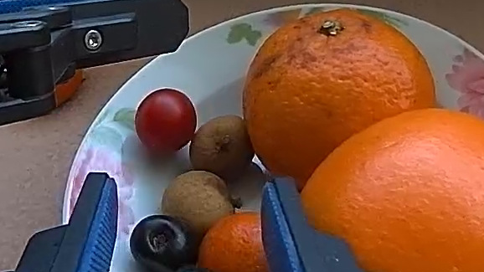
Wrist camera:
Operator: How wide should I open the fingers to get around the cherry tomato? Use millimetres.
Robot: 25 millimetres
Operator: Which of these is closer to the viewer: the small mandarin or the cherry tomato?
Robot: the small mandarin
